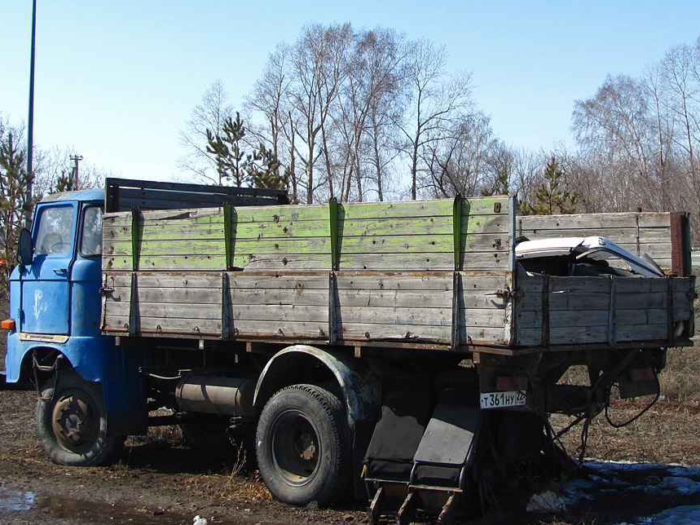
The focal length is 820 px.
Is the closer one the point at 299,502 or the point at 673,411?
the point at 299,502

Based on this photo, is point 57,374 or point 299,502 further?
point 57,374

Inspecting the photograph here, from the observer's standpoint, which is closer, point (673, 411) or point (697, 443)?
point (697, 443)

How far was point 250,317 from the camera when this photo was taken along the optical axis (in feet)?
21.6

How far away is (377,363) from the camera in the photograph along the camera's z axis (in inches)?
246

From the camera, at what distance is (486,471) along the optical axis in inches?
243

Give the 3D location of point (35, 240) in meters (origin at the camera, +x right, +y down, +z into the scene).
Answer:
(-3.26, -0.22, 8.50)

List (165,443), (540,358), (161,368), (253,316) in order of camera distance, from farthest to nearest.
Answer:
(165,443) > (161,368) > (253,316) > (540,358)

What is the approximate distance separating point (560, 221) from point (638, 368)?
1.48 meters

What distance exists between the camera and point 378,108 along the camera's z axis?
39.9 m

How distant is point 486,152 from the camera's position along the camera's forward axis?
40.0 m

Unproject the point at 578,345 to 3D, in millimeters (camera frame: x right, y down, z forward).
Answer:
(1580, 571, 5616)

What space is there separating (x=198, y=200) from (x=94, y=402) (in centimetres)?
232

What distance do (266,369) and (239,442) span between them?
8.29 ft

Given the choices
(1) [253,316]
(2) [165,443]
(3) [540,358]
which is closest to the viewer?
(3) [540,358]

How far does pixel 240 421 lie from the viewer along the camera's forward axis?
7.38m

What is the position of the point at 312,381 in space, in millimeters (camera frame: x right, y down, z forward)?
(-306, 974, 6655)

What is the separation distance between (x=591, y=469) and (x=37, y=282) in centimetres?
566

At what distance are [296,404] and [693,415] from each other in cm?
622

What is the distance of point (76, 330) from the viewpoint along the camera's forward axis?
789 cm

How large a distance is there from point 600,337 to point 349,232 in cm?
195

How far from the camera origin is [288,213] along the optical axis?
20.9 feet

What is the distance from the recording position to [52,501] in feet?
21.6
